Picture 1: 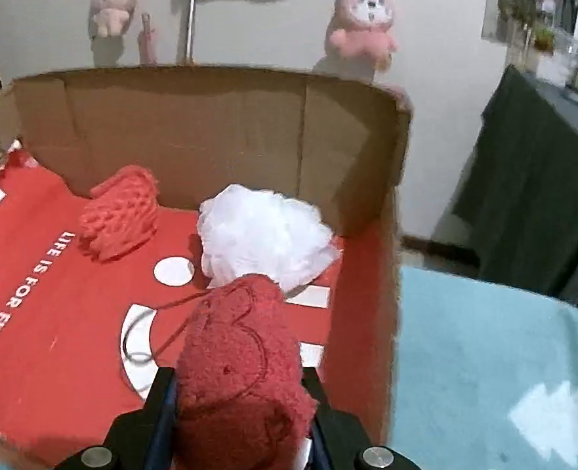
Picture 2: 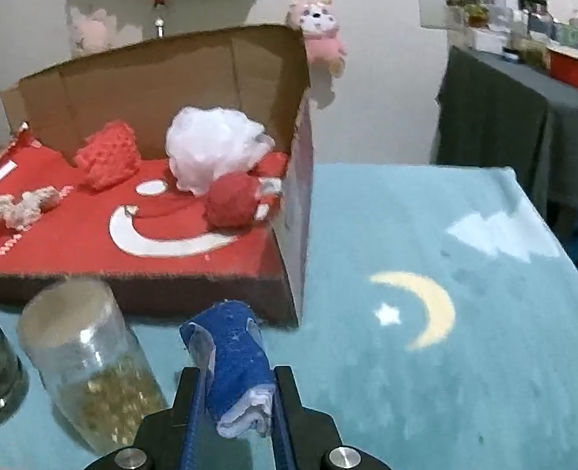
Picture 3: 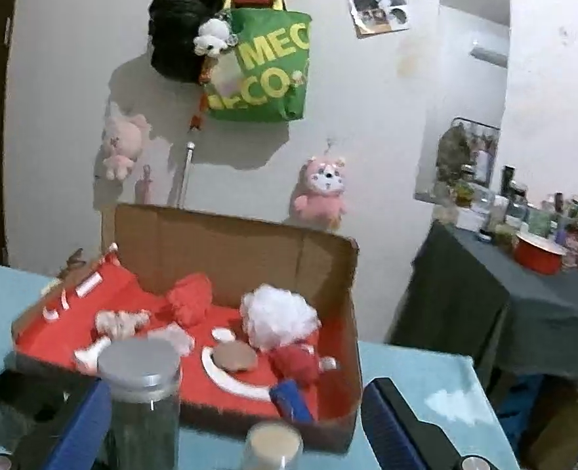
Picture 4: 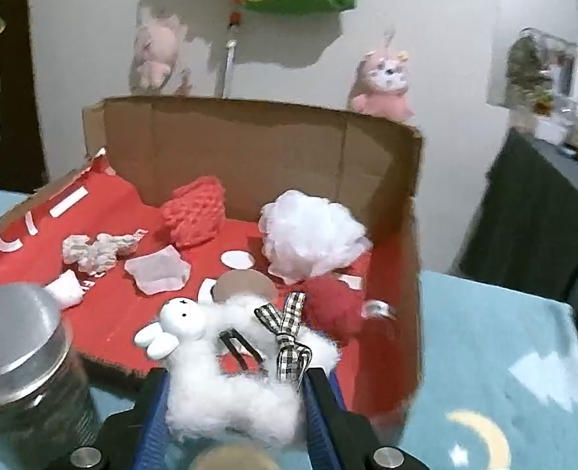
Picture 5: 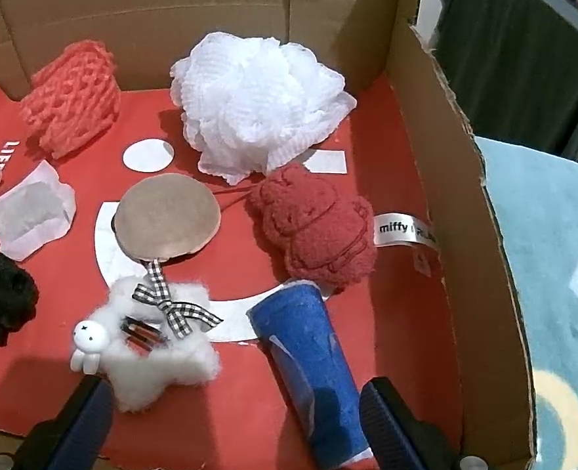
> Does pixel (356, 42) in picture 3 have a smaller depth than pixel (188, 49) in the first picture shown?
No.
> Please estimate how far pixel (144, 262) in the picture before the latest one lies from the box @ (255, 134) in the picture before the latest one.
17.5 cm.
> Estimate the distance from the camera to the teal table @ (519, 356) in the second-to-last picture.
31.0 cm.
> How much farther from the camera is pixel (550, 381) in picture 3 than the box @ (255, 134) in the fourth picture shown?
74.7 cm.
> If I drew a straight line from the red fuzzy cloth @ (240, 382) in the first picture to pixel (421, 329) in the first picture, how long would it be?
22.7 cm.
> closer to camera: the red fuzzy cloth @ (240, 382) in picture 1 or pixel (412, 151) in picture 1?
The red fuzzy cloth @ (240, 382) in picture 1.
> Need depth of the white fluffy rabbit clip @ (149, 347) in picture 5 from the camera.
15.0 cm.
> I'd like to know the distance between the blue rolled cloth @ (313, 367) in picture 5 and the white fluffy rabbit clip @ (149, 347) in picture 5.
6.5 cm.
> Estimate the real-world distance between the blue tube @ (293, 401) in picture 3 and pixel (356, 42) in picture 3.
127.7 cm.
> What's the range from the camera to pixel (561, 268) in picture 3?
109.5 cm.
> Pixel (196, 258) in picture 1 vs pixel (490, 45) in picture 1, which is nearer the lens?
Pixel (196, 258) in picture 1.
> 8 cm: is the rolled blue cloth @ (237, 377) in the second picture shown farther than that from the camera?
Yes.
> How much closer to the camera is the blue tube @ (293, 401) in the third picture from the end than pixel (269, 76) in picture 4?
87.7 cm.
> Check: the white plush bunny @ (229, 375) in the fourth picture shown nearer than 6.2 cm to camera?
No.
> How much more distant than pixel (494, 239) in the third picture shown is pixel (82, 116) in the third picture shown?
21.5 cm.
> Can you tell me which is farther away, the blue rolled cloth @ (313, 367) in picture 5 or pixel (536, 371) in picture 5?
Pixel (536, 371) in picture 5.
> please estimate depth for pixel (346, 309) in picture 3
51.2 cm.
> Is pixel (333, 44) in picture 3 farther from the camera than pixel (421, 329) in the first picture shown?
Yes.
